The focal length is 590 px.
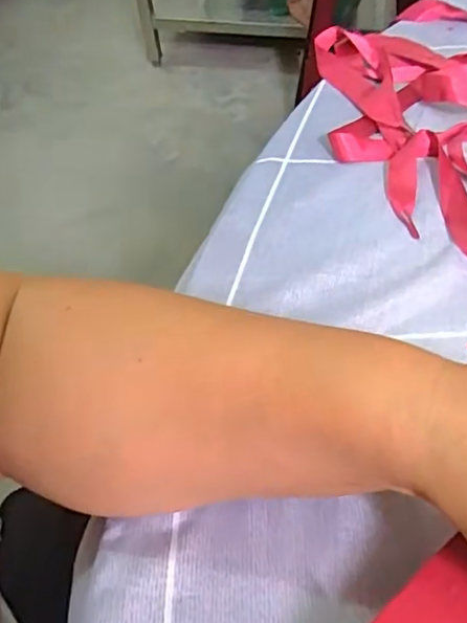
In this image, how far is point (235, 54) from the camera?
208.4cm

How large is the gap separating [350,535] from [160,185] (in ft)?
5.449

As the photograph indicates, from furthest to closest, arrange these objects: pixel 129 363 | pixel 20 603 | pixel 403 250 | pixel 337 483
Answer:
pixel 20 603, pixel 403 250, pixel 129 363, pixel 337 483

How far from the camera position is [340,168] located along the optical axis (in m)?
0.393

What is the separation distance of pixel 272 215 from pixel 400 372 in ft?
0.651

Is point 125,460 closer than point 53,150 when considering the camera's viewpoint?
Yes

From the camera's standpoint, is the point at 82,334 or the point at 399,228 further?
the point at 399,228

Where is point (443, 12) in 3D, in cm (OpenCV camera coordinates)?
(19.1, -27.3, 49.8)

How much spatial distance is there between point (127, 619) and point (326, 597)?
0.078 metres

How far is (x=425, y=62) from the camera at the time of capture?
45.2 centimetres

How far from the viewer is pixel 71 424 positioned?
23.5 cm

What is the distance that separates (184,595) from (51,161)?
1725 millimetres

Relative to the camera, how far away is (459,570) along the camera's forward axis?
218 mm

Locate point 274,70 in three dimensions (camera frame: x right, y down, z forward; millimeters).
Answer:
(150, -887, 2079)

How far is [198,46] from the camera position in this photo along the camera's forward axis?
2.092 m

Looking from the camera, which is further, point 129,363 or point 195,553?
point 195,553

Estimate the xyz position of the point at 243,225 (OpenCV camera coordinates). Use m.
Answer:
(0.007, -0.055, 0.374)

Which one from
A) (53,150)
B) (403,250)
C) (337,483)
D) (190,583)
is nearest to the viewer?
(337,483)

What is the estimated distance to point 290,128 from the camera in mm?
424

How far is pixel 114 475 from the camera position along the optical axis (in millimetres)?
241

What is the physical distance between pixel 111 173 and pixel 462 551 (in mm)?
1720

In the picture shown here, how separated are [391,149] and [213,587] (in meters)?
0.287

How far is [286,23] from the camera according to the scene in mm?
1838
